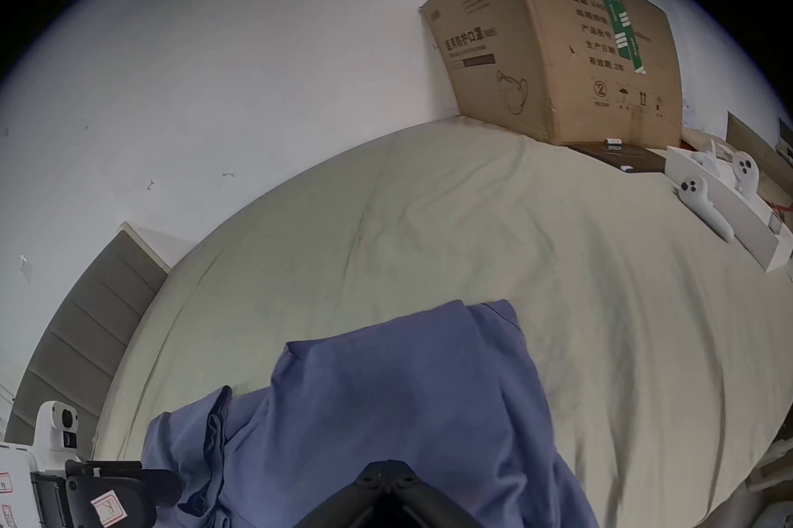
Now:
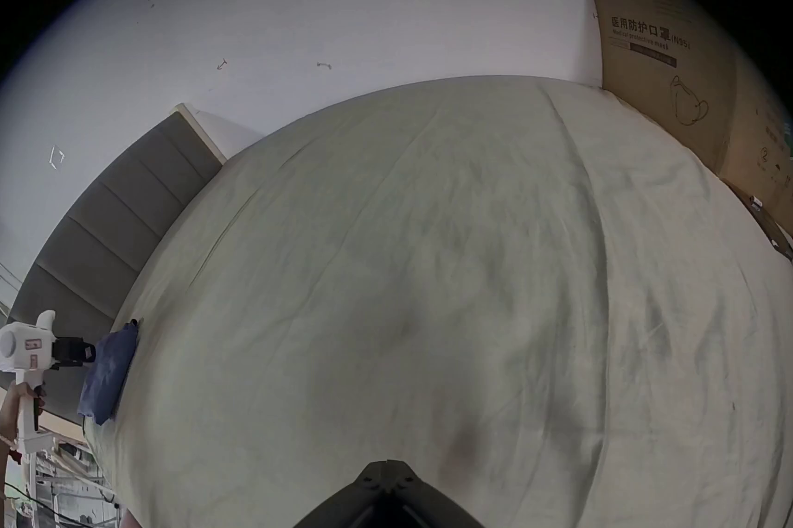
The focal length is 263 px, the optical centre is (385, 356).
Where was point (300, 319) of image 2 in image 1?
[199, 386]
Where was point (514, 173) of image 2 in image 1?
[314, 254]
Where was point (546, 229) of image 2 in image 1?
[314, 291]
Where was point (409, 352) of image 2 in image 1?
[236, 390]
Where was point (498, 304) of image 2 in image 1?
[275, 351]
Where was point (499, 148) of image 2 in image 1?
[315, 234]
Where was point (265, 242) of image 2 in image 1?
[187, 343]
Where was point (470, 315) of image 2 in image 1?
[262, 362]
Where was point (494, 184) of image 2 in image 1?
[298, 269]
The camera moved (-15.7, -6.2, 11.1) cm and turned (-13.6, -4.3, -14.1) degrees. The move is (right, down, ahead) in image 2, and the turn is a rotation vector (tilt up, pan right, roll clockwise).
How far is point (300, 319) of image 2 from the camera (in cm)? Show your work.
Match in image 1: (199, 386)
Lens distortion: too large to triangulate
Depth ~ 20.0 cm
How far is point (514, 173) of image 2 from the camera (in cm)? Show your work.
Match in image 1: (314, 254)
Lens distortion: too large to triangulate
Depth ~ 19.9 cm
